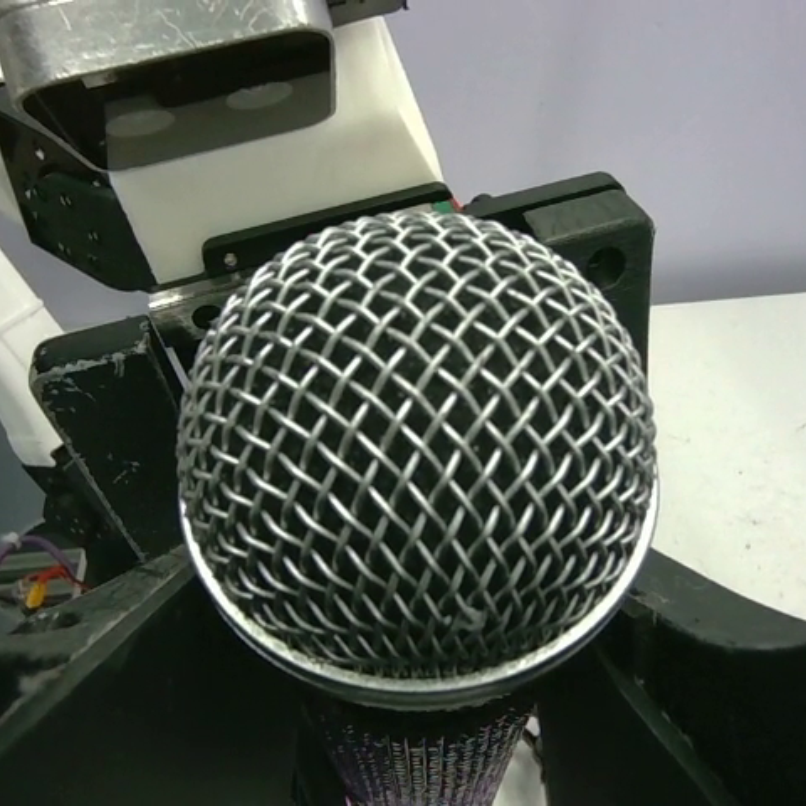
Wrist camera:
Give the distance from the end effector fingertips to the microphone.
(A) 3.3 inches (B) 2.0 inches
(A) 3.3 inches
